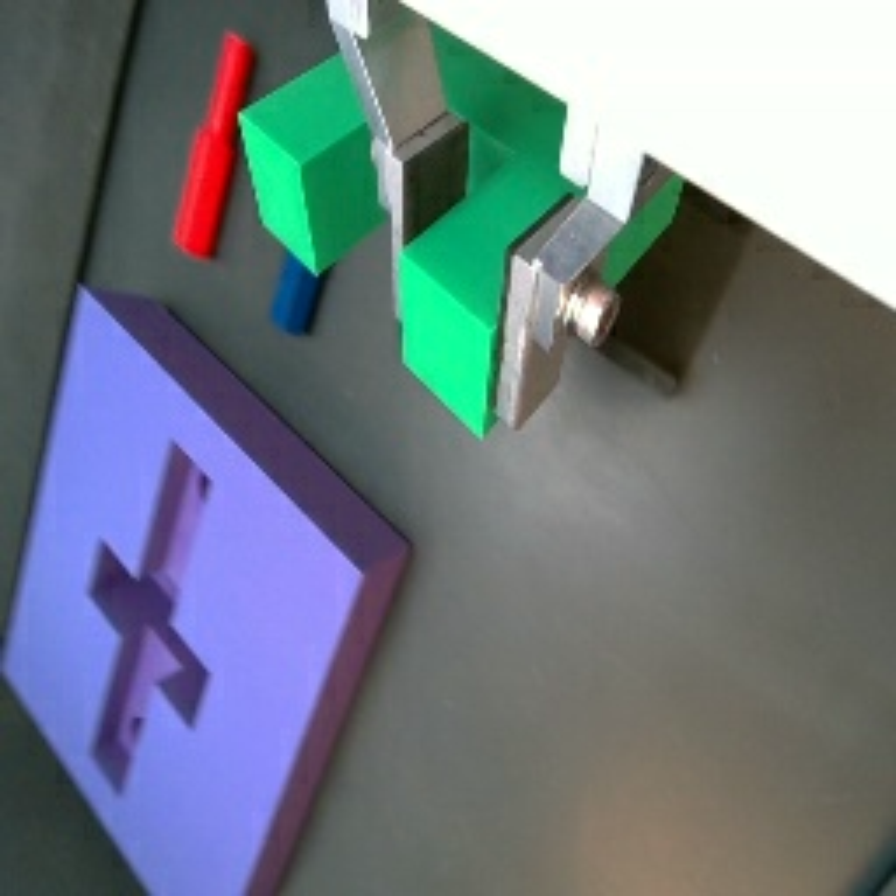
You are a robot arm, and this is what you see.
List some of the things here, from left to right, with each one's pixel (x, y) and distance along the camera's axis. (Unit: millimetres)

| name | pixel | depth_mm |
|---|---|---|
| purple board | [201, 600] | 308 |
| red peg | [211, 162] | 331 |

